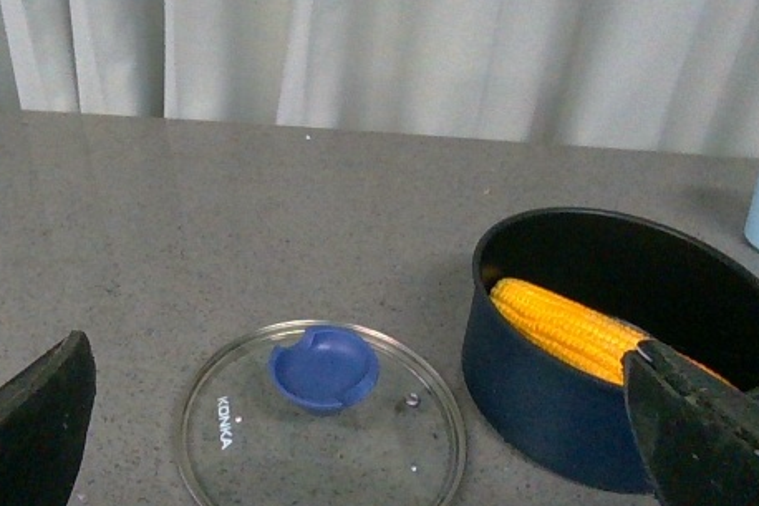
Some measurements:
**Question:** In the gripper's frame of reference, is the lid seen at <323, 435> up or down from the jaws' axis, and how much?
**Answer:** down by 231 mm

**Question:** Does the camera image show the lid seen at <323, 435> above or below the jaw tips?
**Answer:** below

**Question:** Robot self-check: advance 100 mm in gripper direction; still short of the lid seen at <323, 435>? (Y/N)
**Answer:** Y

